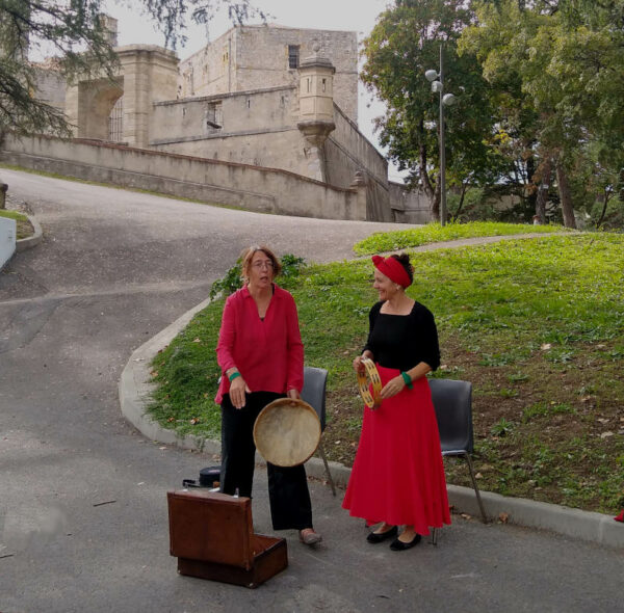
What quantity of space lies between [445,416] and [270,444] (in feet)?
5.07

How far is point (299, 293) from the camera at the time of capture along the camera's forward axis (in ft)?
42.7

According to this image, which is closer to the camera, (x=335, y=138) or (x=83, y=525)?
(x=83, y=525)

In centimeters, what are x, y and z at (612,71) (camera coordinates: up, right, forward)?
(383, 488, 1271)

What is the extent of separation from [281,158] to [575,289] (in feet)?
90.5

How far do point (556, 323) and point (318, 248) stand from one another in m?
9.88

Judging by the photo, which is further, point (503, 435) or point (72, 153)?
point (72, 153)

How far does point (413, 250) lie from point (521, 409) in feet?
32.8

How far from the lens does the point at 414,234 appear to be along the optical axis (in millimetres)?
19578

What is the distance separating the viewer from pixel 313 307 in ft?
39.1

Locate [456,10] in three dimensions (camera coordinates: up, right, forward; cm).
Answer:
(1438, 700, 3797)

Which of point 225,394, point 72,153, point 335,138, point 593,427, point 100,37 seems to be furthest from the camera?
point 335,138

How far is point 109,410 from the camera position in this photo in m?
9.16

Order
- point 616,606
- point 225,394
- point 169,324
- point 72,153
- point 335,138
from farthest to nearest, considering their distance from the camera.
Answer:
point 335,138 > point 72,153 > point 169,324 > point 225,394 > point 616,606

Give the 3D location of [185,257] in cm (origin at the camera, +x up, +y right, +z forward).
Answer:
(114, -291, 1798)

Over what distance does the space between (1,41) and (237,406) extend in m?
16.1

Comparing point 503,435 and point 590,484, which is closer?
point 590,484

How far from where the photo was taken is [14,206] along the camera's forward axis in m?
22.4

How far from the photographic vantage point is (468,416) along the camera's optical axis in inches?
223

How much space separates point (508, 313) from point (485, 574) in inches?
247

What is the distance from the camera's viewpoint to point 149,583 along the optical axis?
445cm

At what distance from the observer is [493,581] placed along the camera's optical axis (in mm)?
4516

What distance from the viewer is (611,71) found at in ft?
41.7
